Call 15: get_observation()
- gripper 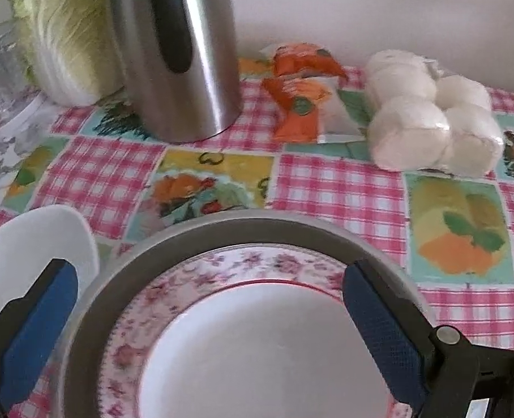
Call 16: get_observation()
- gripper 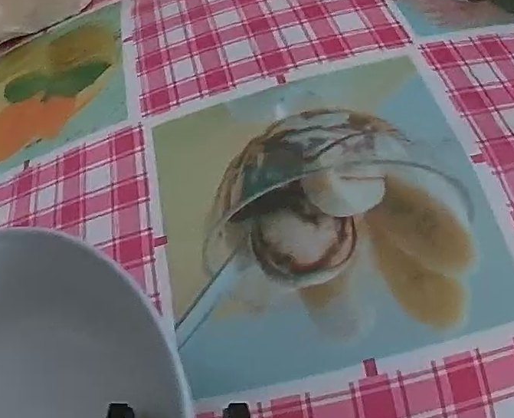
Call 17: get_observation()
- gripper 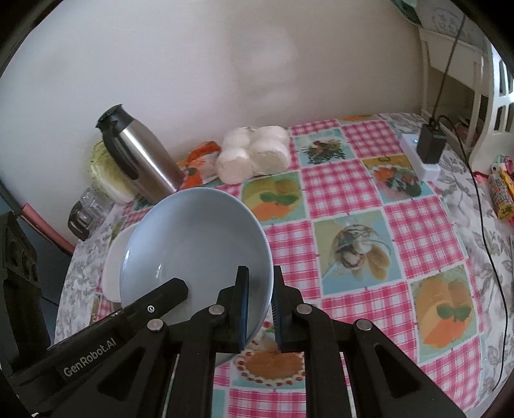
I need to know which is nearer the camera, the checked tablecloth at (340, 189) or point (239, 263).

Point (239, 263)

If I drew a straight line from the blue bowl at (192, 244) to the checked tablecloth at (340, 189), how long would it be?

26.2 centimetres

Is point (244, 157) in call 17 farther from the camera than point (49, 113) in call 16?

Yes

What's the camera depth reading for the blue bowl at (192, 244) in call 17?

14.3 centimetres

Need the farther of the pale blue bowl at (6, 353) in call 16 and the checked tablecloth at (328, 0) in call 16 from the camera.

The checked tablecloth

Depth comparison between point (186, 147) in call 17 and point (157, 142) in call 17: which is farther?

Point (186, 147) in call 17

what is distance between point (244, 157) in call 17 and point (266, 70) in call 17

26.1 centimetres

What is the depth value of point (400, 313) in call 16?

13.3 centimetres

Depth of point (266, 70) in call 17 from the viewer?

38.2 centimetres

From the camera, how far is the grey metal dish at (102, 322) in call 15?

18.9 centimetres

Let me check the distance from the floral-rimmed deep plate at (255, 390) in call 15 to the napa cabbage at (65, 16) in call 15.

37.0 centimetres

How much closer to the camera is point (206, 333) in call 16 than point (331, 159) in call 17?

21.8 centimetres

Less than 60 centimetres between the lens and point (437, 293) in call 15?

Yes

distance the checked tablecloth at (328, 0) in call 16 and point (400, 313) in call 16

15.4 centimetres

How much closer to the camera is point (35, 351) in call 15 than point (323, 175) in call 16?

8.9 centimetres

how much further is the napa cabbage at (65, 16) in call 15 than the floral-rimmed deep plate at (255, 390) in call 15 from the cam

7.5 centimetres

